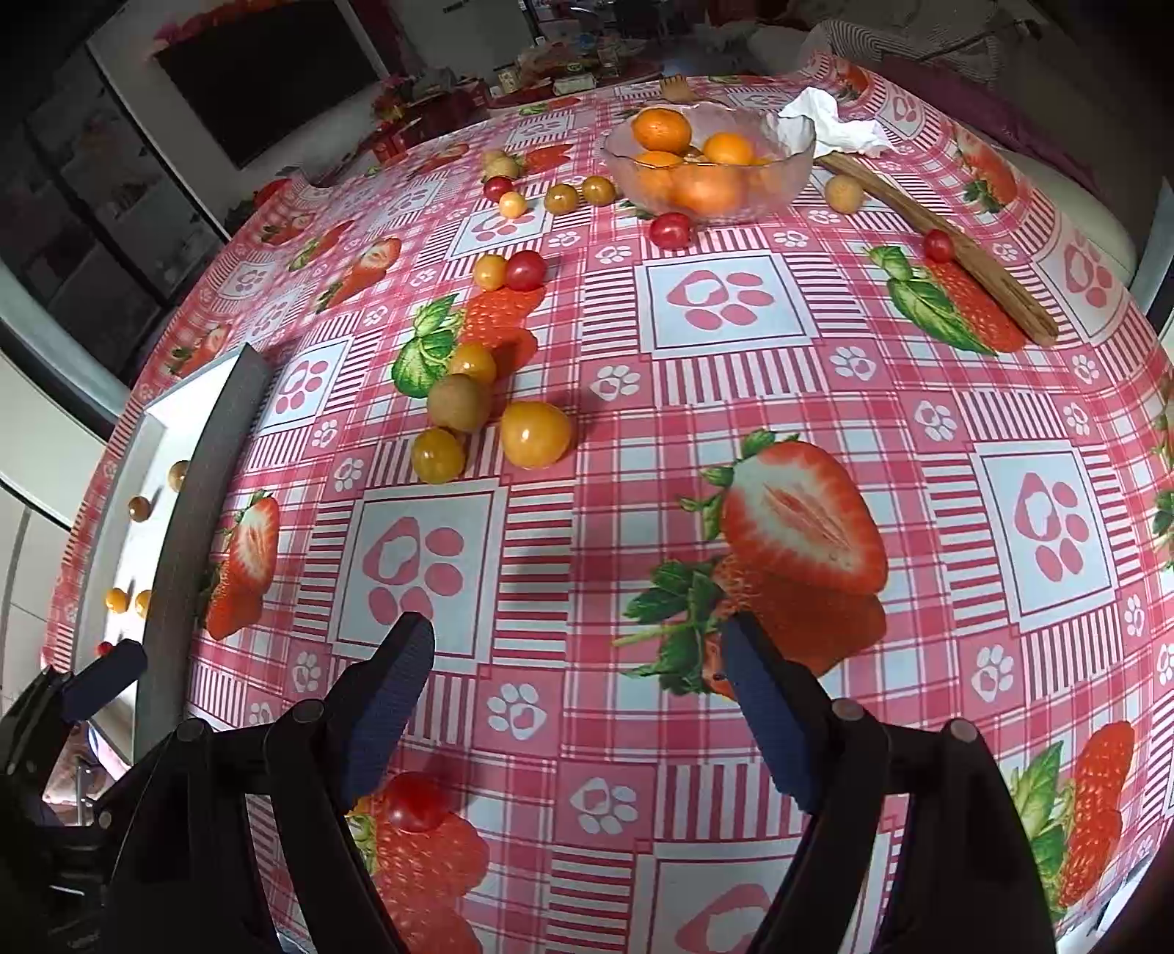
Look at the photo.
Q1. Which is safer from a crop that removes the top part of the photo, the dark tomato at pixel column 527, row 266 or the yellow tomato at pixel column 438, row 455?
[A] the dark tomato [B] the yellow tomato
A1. [B]

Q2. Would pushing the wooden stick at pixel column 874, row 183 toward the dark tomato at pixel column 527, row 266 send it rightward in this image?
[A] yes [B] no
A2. [B]

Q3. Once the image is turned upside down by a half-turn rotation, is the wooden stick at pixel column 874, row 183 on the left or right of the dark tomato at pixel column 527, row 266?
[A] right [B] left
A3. [B]

